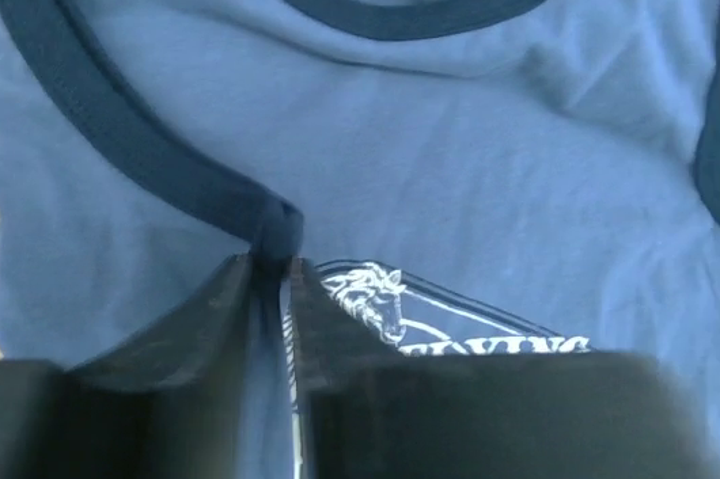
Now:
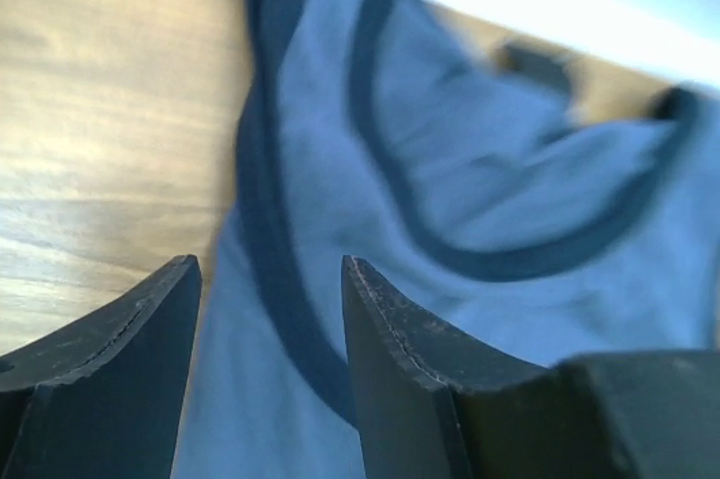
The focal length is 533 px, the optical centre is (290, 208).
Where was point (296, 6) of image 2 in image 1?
out of view
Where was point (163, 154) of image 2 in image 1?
out of view
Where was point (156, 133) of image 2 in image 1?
out of view
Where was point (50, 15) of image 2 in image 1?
out of view
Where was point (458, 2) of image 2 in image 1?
out of view
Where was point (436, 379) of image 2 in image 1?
on the gripper
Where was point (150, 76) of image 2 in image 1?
out of view
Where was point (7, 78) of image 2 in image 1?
out of view
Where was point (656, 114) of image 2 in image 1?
out of view
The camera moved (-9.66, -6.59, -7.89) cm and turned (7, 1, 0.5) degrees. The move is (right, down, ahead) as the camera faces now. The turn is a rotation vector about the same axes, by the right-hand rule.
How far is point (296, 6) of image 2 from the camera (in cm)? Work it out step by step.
Match in image 1: out of view, so can't triangulate
Depth by eye ≈ 25.4 cm
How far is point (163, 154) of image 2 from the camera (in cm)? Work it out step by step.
Match in image 1: out of view, so can't triangulate
Depth by eye ≈ 23.4 cm
